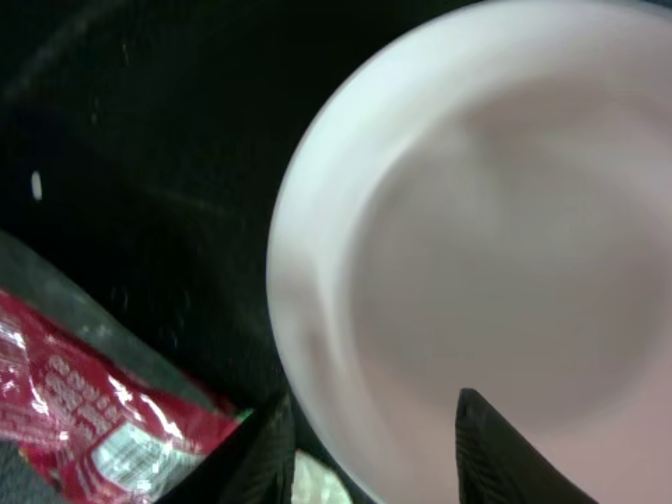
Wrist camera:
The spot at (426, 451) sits 125 mm from the camera.
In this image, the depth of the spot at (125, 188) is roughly 137 mm.
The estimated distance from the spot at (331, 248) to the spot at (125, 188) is 63 mm.
